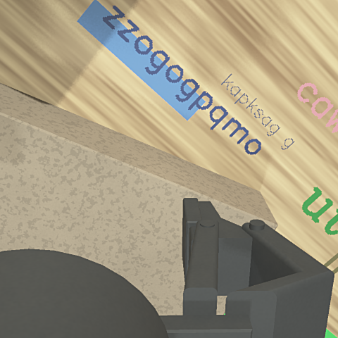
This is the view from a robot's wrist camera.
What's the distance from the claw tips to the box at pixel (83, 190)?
Roughly 3.9 centimeters
